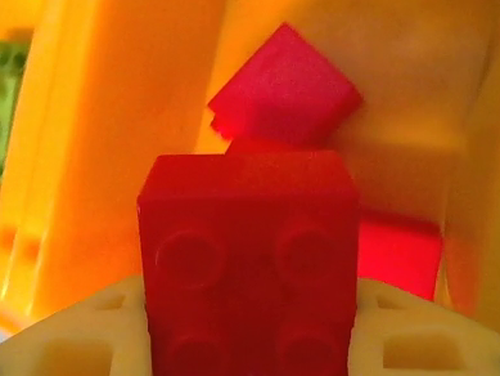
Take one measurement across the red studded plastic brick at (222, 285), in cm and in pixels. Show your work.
Real size ≈ 3.0 cm
Edge pixels: (145, 285), (355, 285)
Apparent size = 355 − 145 = 210 px
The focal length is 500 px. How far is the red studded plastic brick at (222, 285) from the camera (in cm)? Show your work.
Distance = focal length × real size ÷ apparent size = 500 × 3.0 ÷ 210 = 7.1 cm
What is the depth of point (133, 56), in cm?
15.6
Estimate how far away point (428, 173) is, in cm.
17.3
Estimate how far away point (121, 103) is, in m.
0.156
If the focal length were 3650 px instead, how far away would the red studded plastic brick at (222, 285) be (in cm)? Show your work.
Distance = focal length × real size ÷ apparent size = 3650 × 3.0 ÷ 210 = 52.1 cm
